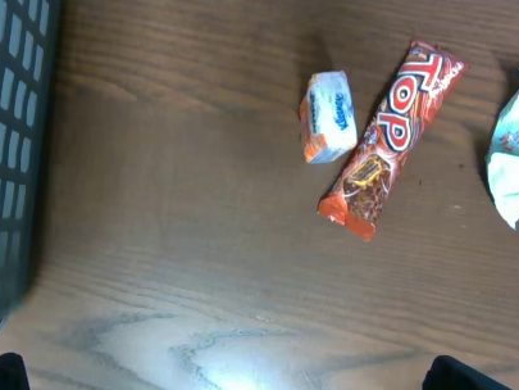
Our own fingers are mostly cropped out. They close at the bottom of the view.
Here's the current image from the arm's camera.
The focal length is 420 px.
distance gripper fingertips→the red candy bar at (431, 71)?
0.341 m.
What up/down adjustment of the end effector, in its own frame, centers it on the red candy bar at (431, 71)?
Up by 0.041 m.
